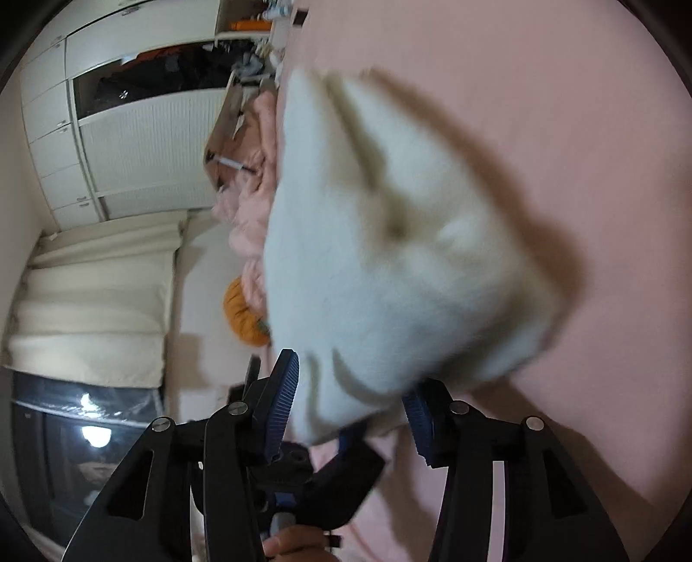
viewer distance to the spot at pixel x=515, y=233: 7.7 centimetres
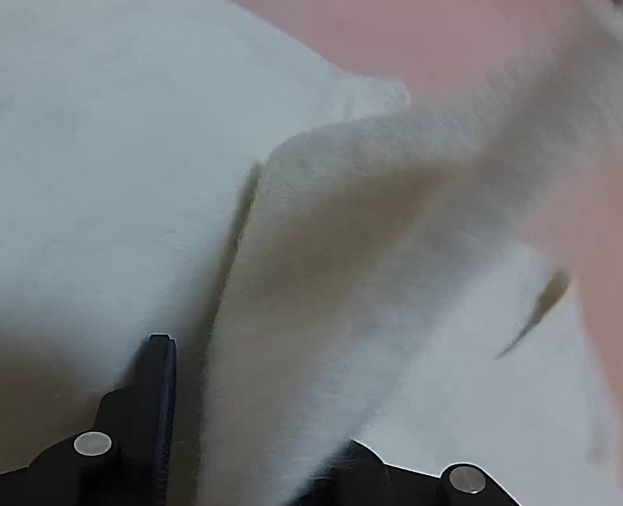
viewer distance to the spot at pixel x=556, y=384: 25.8 centimetres
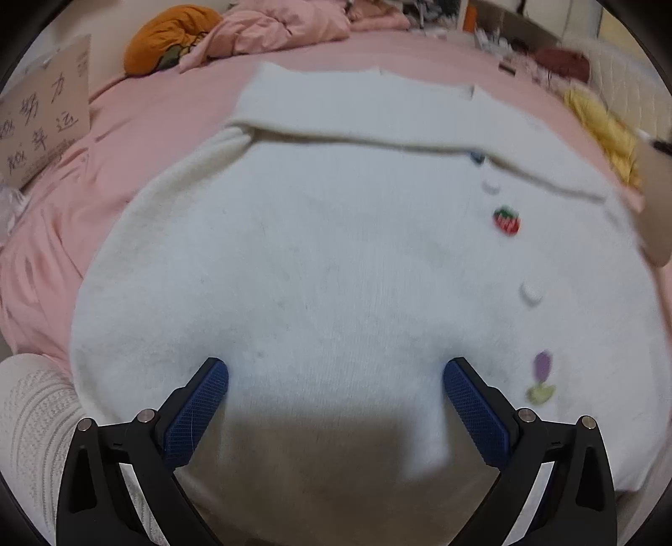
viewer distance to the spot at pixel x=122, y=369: 8.7 centimetres
